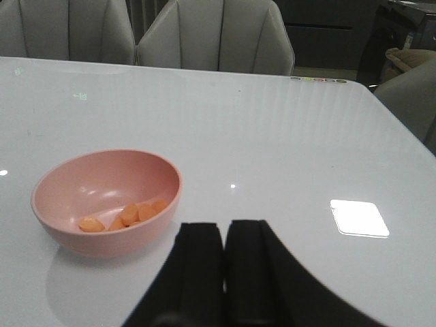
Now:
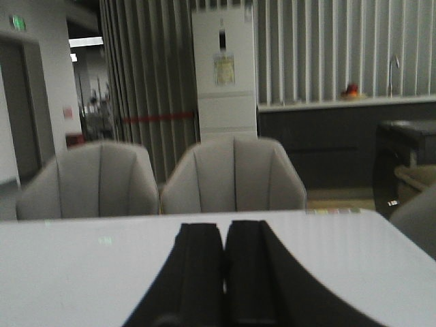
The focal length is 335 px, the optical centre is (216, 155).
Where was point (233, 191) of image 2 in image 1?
[217, 52]
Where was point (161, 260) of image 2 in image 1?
[135, 107]
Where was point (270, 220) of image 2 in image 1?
[253, 82]
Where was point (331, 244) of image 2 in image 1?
[311, 110]
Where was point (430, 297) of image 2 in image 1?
[398, 163]
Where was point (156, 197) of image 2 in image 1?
[132, 48]
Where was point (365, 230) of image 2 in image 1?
[347, 100]
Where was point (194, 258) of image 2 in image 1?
on the gripper
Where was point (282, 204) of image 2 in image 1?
[267, 71]
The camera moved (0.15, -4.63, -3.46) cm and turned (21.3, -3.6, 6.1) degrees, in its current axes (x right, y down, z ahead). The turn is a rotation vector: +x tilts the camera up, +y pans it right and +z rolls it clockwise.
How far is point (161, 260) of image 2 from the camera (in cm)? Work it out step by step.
In image 1: (135, 107)
Lens distortion: small
Without the rotation = (135, 107) rotated by (-21.3, 3.6, -6.1) degrees = (158, 241)
Disparity in y = 241 - 260 = -19 px
Pixels from centre = 241 - 155 = 86 px
Depth = (focal length × move down - pixels from centre × move ahead) / disparity = (335 × (-4.63) - 86 × (-3.46)) / (-19) = (-1551.05 - (-297.56)) / (-19) = -1253.49 / (-19) = 66.0 cm
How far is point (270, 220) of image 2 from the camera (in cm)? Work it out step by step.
In image 1: (253, 82)
Lens distortion: small
Without the rotation = (253, 82) rotated by (-21.3, 3.6, -6.1) degrees = (273, 203)
Disparity in y = 203 - 220 = -17 px
Pixels from centre = 203 - 155 = 48 px
Depth = (focal length × move down - pixels from centre × move ahead) / disparity = (335 × (-4.63) - 48 × (-3.46)) / (-17) = (-1551.05 - (-166.08)) / (-17) = -1384.97 / (-17) = 81.5 cm
